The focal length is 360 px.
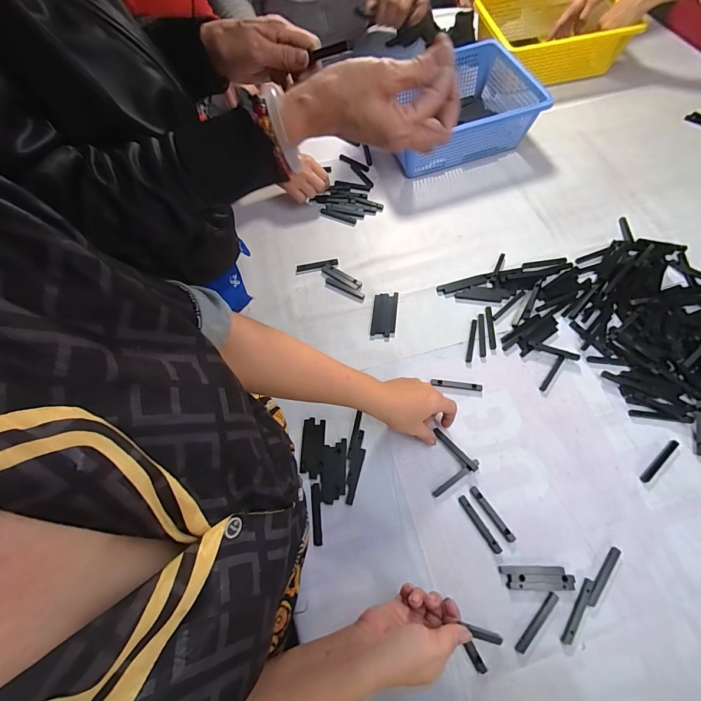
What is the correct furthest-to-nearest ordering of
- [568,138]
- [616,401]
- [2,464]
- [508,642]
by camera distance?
[568,138]
[616,401]
[508,642]
[2,464]

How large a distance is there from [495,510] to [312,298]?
1.421 feet

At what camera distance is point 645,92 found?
0.851 m

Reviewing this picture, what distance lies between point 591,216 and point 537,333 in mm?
303

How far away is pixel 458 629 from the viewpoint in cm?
36.4

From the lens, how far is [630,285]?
58.7 cm

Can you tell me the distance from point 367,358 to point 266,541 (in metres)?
0.360

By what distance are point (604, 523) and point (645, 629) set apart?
0.111 metres

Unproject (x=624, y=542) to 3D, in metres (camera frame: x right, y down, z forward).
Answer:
(0.342, 0.240, 0.445)

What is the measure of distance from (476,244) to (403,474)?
17.20 inches

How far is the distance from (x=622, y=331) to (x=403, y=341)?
33.7cm

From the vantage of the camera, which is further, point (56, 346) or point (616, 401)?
point (616, 401)

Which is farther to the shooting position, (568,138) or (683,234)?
(568,138)

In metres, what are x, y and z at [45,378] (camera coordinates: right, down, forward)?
(-0.157, 0.014, 0.181)

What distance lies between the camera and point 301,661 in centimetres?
32.4

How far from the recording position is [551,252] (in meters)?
0.642

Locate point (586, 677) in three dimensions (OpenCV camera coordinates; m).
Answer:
(0.260, 0.360, 0.392)

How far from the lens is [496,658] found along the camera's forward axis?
1.322 ft

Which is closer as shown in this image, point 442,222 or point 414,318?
point 414,318

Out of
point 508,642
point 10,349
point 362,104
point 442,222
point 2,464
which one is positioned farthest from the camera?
point 442,222

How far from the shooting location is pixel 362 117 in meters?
0.272

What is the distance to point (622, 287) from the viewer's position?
588mm

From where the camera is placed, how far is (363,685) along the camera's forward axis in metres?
0.307
